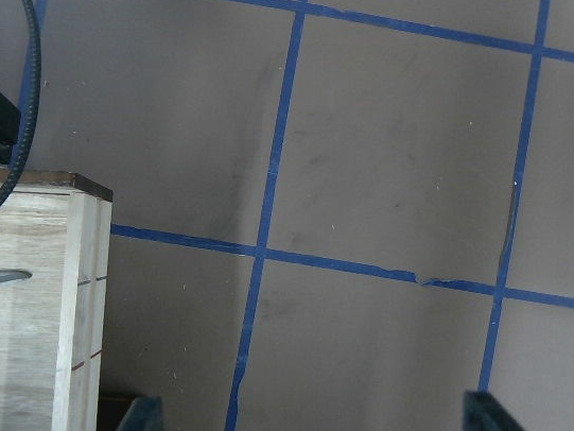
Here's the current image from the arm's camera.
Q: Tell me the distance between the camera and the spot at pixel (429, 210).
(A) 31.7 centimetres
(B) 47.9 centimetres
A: B
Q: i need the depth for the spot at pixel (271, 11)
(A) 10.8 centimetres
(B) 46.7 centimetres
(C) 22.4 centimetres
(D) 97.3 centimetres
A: B
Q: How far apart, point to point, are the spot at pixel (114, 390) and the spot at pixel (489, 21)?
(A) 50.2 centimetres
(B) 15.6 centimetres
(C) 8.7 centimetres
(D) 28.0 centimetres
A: A
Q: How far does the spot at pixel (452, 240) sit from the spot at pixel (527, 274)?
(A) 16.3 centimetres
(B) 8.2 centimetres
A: B
